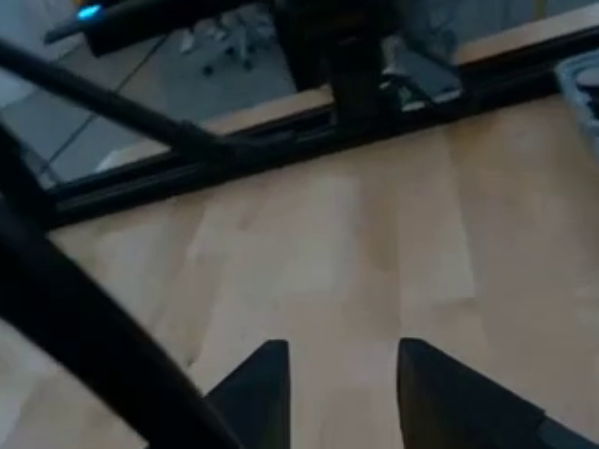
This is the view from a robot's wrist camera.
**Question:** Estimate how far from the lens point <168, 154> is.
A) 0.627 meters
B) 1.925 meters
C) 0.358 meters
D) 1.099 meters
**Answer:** A) 0.627 meters

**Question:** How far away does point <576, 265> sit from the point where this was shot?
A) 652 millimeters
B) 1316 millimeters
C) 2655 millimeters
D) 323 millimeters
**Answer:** D) 323 millimeters

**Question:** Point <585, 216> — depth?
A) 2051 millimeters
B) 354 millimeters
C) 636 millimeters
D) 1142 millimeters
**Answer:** B) 354 millimeters

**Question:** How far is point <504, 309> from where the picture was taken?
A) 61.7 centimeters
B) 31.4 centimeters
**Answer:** B) 31.4 centimeters

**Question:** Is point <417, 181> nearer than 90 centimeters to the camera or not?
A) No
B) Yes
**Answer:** B) Yes

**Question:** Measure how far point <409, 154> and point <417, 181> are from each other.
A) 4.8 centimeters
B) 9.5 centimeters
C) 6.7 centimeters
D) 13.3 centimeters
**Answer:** A) 4.8 centimeters

